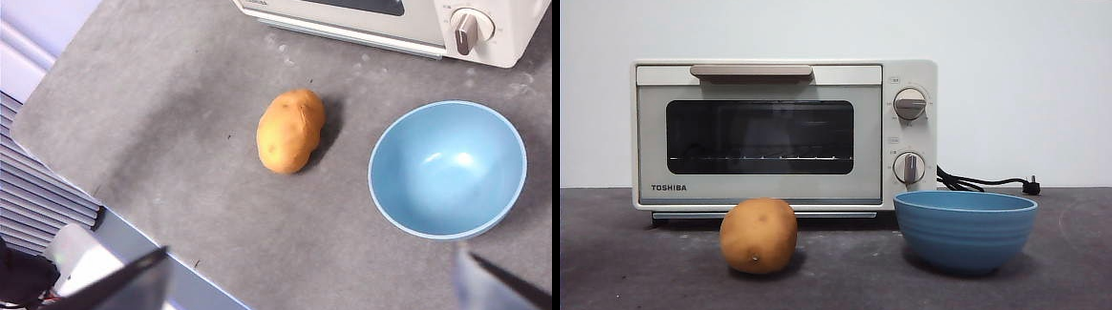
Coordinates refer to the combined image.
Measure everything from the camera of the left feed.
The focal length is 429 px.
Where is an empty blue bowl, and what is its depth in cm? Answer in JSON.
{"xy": [448, 169], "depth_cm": 39.4}
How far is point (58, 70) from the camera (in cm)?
79.9
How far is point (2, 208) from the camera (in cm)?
144.3
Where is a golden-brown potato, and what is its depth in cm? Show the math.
Position in the image: (291, 131)
Edges: (267, 167), (314, 91)
Apparent span = √((314 − 267)² + (167 − 91)²) = 89 px
Real span ≈ 9.4 cm
Distance from the camera = focal length × real span / apparent span = 429 × 9.4 / 89 = 45.3 cm
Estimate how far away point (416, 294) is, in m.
0.364
